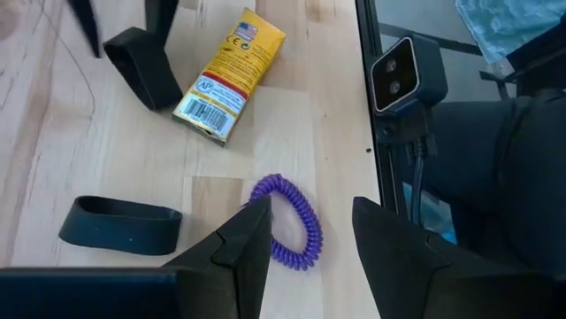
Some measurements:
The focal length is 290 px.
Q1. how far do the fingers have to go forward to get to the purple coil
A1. 0.071m ahead.

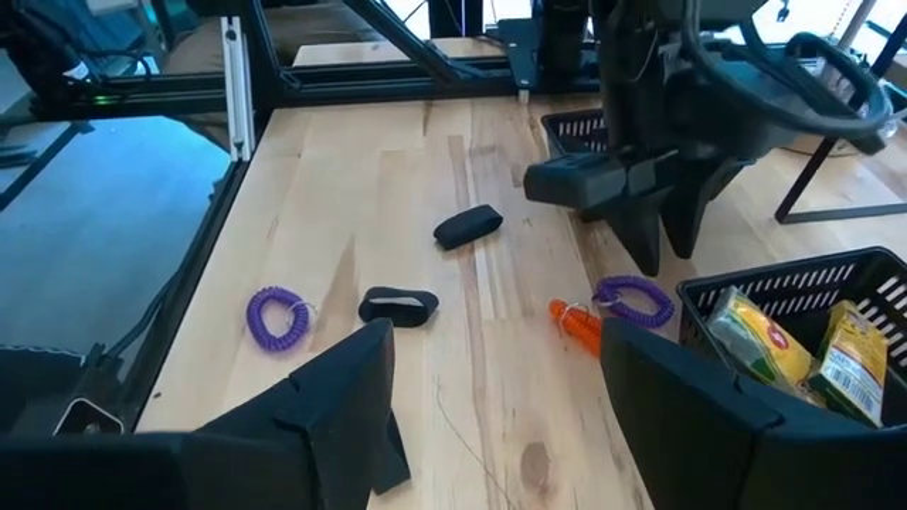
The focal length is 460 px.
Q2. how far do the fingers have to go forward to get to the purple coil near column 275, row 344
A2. 0.184m ahead.

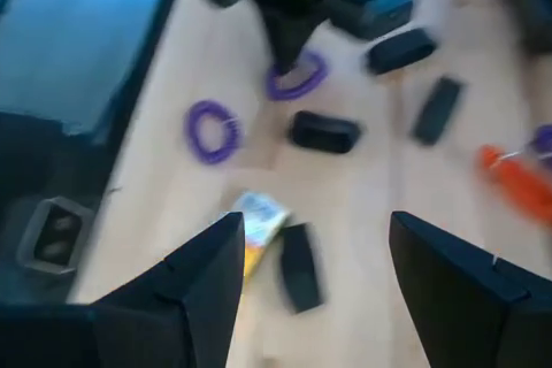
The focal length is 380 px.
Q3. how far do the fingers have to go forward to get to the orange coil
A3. 0.128m ahead.

